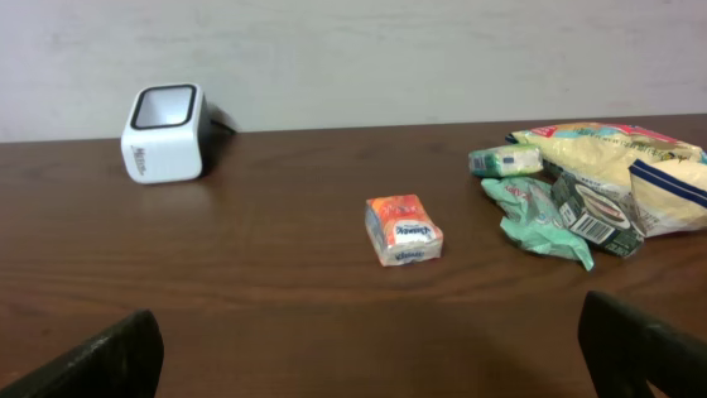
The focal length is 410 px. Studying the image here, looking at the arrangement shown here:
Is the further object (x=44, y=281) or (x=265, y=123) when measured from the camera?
(x=265, y=123)

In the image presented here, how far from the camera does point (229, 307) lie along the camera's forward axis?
329 mm

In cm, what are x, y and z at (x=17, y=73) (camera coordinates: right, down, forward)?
(-46.8, -17.4, 56.7)

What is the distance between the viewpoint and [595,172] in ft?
1.296

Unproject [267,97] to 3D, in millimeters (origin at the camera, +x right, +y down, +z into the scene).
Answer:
(-125, -146, 589)

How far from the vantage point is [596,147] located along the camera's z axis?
0.395m

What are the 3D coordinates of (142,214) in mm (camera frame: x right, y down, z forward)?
(-231, 16, 450)

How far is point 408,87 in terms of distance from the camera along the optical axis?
58.8 cm

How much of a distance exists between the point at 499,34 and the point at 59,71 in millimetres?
609

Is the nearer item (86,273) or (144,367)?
(144,367)

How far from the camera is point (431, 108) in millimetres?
605

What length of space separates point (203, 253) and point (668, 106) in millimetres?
691

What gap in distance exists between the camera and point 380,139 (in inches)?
22.90

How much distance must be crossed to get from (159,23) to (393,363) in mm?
507

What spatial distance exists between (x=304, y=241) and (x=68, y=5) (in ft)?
1.460

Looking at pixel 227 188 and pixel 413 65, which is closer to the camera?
pixel 227 188

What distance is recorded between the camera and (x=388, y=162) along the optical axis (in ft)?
1.718

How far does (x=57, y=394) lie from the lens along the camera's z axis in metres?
0.064

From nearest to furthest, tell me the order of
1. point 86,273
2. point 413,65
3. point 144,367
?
point 144,367
point 86,273
point 413,65

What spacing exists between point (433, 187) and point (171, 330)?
11.68 inches

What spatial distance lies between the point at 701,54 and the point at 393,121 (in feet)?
1.483

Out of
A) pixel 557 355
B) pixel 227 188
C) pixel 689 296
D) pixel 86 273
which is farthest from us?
pixel 227 188

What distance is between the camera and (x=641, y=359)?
0.232 ft
